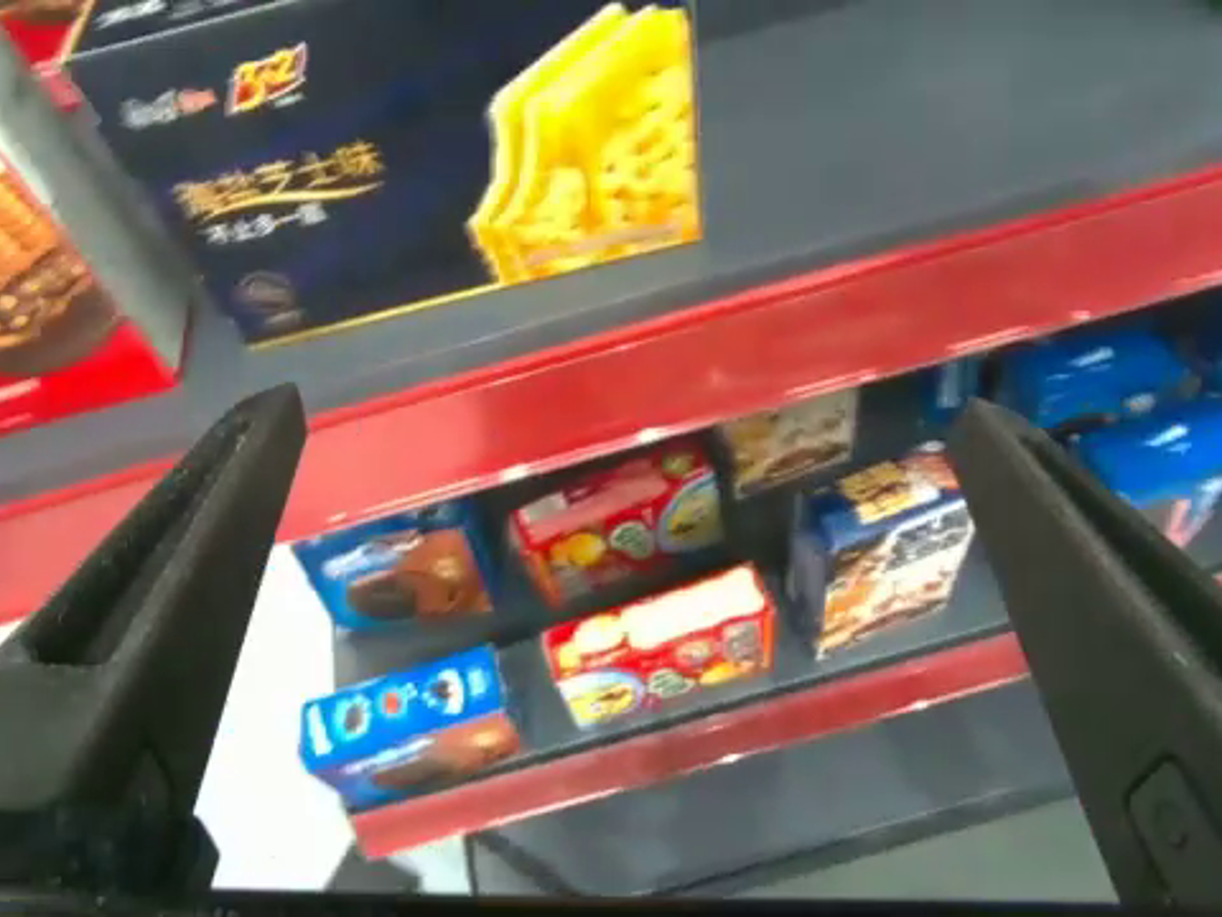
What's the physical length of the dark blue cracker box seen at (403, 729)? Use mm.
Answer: ~132 mm
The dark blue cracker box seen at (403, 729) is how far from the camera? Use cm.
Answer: ~53.4 cm
